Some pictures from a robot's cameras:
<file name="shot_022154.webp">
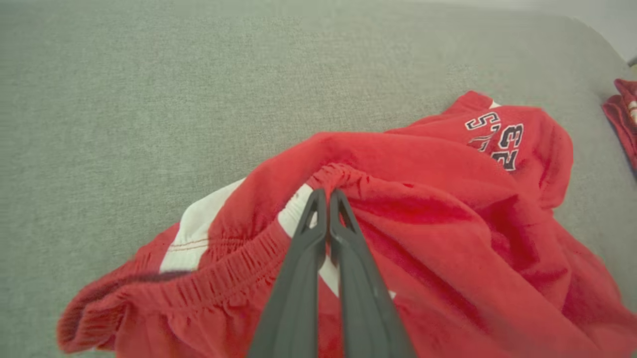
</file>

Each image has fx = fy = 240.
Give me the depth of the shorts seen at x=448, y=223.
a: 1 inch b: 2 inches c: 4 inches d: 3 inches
c
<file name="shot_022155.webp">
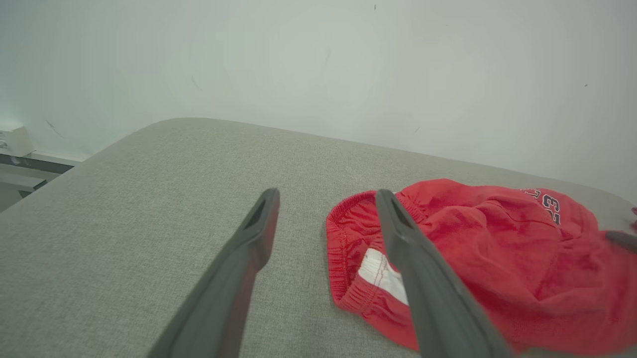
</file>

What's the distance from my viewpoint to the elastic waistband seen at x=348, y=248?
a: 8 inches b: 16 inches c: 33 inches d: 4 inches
a
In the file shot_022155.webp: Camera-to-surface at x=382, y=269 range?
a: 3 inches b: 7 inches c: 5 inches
b
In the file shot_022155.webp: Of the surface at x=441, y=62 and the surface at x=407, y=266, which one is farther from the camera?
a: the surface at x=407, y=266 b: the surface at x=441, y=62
b
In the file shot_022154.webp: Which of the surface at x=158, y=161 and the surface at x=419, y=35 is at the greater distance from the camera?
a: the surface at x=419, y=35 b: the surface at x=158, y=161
a
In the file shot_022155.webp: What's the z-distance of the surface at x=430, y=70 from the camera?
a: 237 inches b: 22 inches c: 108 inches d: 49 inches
b
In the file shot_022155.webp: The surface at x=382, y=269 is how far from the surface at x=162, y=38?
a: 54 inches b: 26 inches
b
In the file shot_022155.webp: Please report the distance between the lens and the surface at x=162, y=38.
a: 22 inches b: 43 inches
a
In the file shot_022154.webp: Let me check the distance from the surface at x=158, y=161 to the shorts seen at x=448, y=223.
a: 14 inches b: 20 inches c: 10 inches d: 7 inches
d
